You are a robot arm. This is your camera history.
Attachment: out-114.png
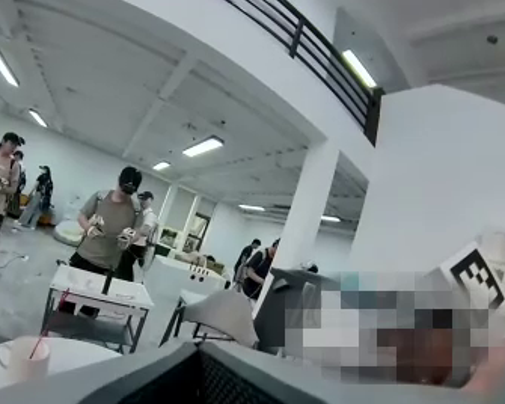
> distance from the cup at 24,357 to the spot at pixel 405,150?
They're about 355 centimeters apart.
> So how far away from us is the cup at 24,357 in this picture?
Its depth is about 23 centimeters.
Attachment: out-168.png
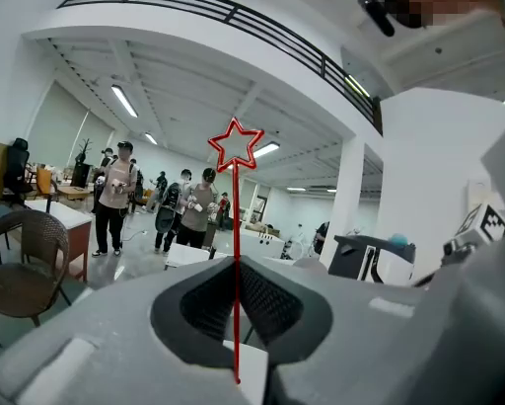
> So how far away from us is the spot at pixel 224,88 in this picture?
Maybe 182 centimeters.
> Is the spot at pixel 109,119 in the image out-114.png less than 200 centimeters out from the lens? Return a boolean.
False
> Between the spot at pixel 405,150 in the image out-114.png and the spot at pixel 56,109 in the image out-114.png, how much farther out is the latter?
Around 95 centimeters, I think.
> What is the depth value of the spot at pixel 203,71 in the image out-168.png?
It's about 150 centimeters away.
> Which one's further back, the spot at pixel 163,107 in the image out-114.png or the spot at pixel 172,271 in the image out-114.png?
Farther: the spot at pixel 172,271 in the image out-114.png
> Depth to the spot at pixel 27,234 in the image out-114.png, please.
333 centimeters.
